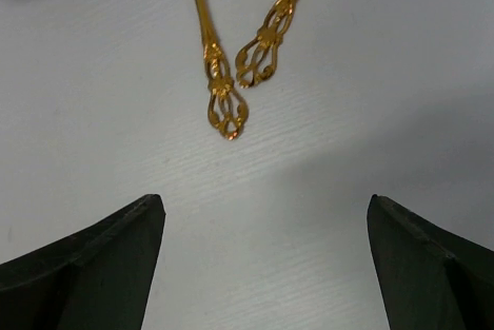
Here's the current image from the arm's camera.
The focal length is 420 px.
Question: In order to align with the gold fork at (x=220, y=84), should the arm translate left or right?
Answer: Left

Question: how far in front of the tool tip is the gold fork at (x=220, y=84), along the approach
(in cm) Round it.
Answer: 12 centimeters

